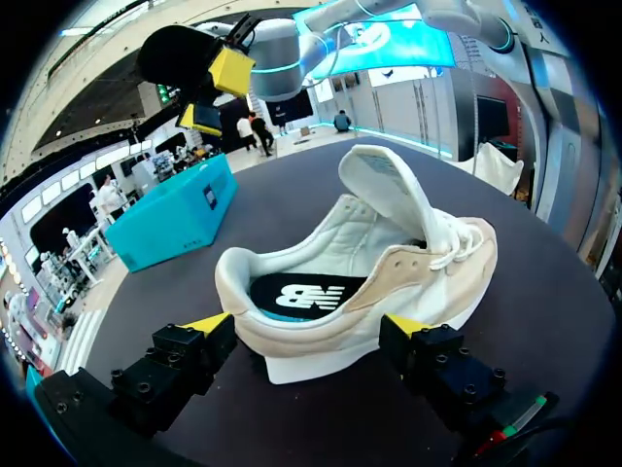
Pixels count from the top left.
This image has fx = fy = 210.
Measured from the camera, the closer of point <256, 355> and point <442, 135> is point <256, 355>.
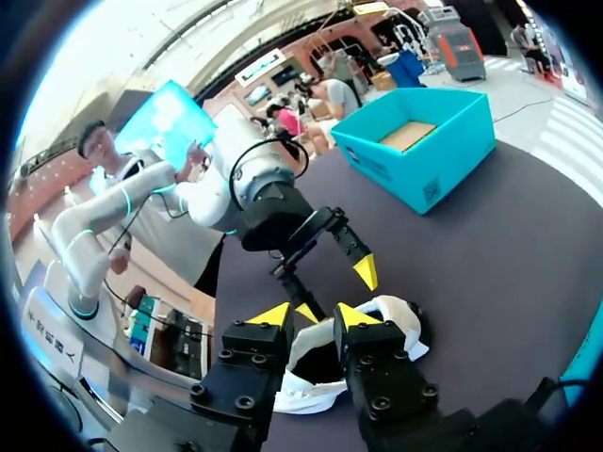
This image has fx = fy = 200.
Measured from the camera, the closer of the shoe at <404, 318> and point <327, 97> is the shoe at <404, 318>.
